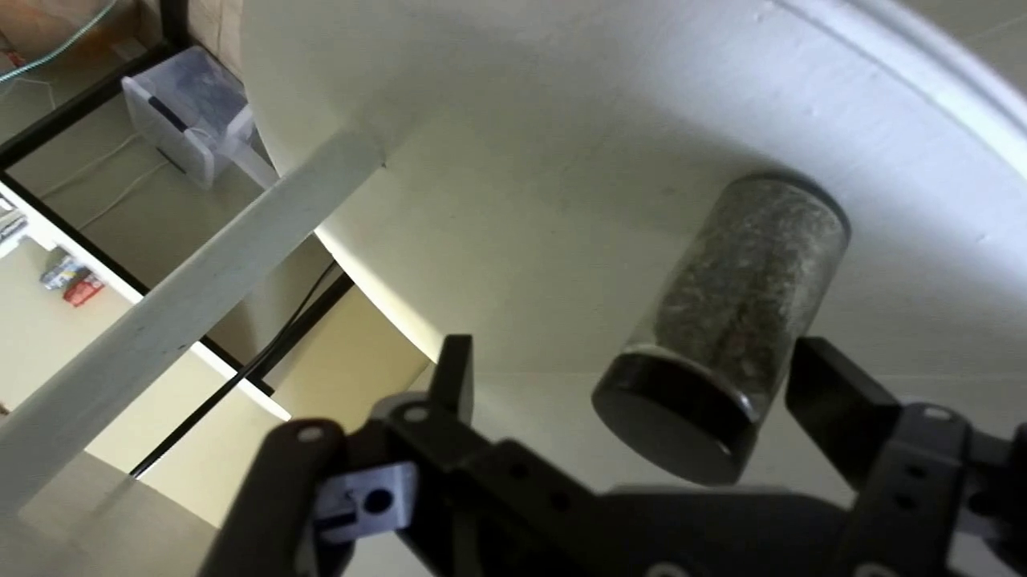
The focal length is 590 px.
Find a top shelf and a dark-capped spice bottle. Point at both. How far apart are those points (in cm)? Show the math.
Top shelf: pixel (514, 223), depth: about 31.6 cm
Dark-capped spice bottle: pixel (739, 284), depth: about 16.6 cm
Difference across the image: about 7.2 cm
Depth difference = 31.6 - 16.6 = 15.0 cm
Straight-line distance = sqrt(difference across the image^2 + depth difference^2) = sqrt(7.2^2 + 15.0^2) = 16.6 cm
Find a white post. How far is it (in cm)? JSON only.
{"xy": [201, 257], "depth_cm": 29.5}
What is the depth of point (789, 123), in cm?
17.4
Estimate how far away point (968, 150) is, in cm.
15.1
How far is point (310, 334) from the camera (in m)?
2.433
